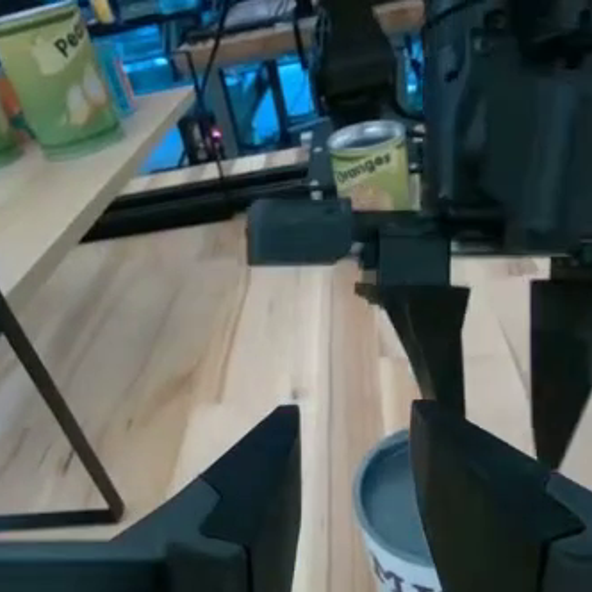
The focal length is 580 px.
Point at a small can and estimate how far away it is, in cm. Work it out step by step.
Position in the image: (368, 143)
Edges: (334, 171), (407, 163)
Apparent size = √((407 - 334)² + (171 - 163)²) = 73 px
Actual size ≈ 6.2 cm
Depth = focal length × actual size / apparent size = 580 × 6.2 / 73 = 49.3 cm
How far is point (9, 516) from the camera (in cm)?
35.2
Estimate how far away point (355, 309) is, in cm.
46.1
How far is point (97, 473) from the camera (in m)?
0.31
